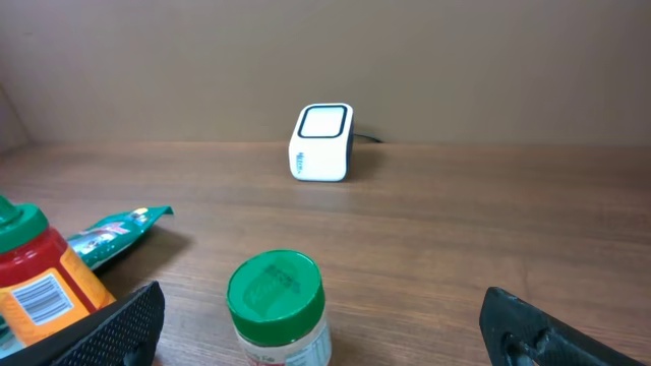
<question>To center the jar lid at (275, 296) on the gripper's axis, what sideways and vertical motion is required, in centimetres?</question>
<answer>left: 3.1 cm / down: 8.5 cm</answer>
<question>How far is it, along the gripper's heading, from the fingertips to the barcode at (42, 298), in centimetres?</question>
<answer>10.1 cm</answer>
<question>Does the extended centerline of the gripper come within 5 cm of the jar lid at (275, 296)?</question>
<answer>nope</answer>
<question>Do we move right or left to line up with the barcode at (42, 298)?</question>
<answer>left</answer>
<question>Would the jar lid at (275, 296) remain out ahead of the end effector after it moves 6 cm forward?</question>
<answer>yep</answer>
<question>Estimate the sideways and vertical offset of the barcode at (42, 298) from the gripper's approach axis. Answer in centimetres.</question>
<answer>left: 19.7 cm / down: 9.8 cm</answer>
